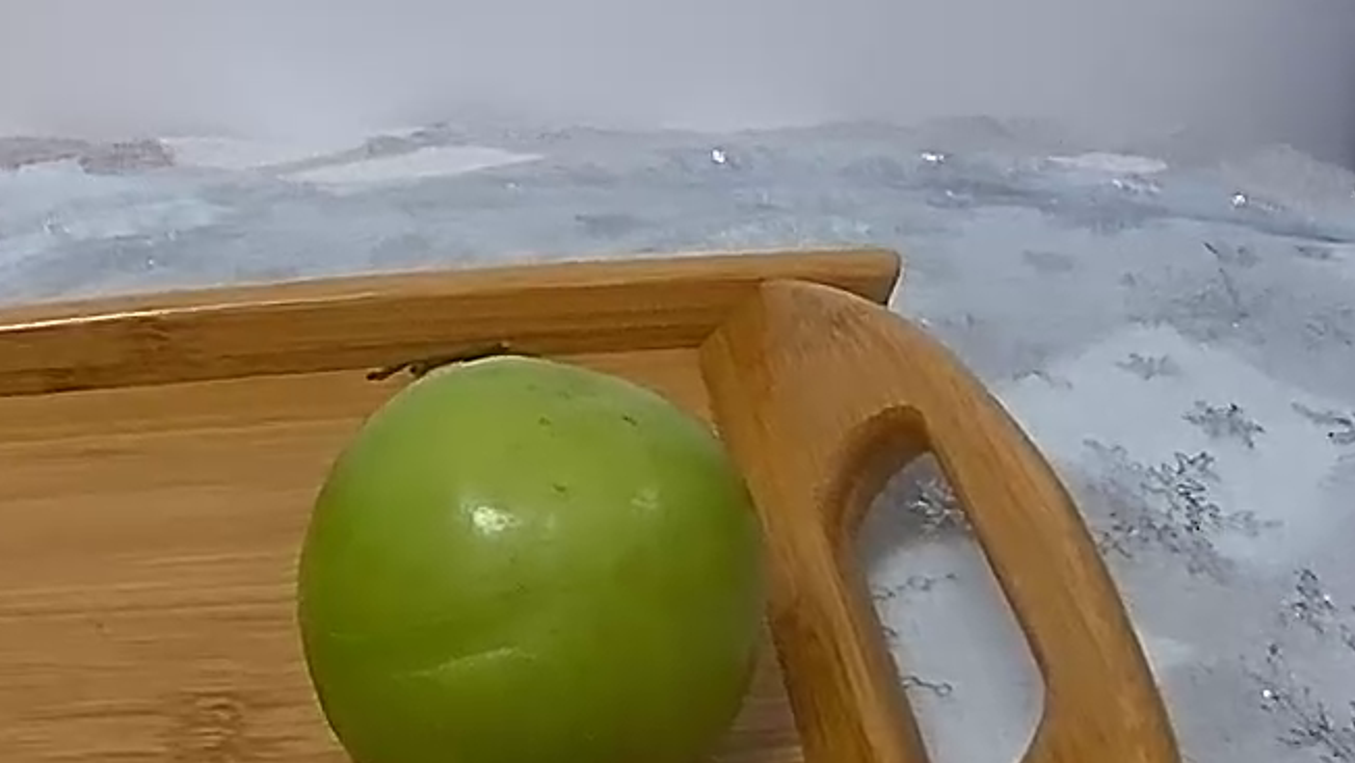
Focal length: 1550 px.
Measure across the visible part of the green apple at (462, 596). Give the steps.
True size ~ 5.7 cm
Endpoints: (298, 596), (763, 596)
Apparent size = 763 - 298 = 465 px
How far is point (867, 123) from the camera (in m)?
0.64
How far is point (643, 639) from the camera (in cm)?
17.5
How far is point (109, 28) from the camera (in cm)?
60.9
